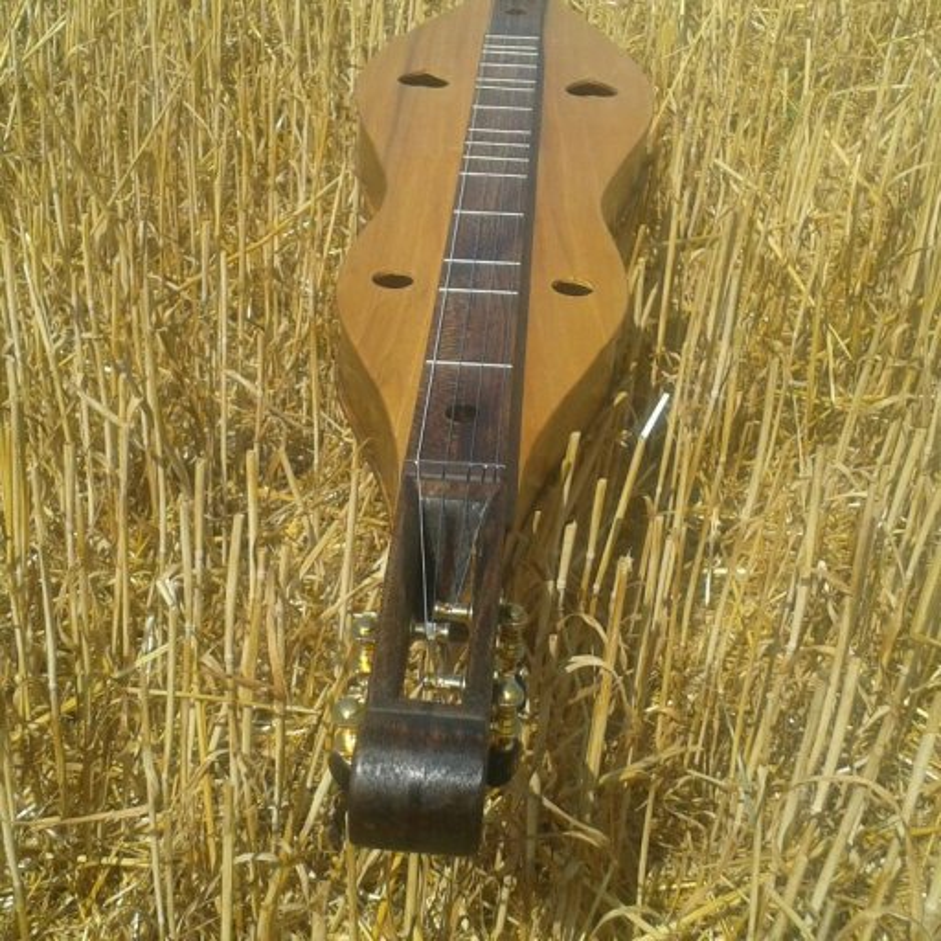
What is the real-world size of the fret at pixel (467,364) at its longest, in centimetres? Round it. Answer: 4
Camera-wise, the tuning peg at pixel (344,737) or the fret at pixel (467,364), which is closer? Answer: tuning peg
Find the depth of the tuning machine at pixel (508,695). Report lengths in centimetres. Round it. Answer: 63
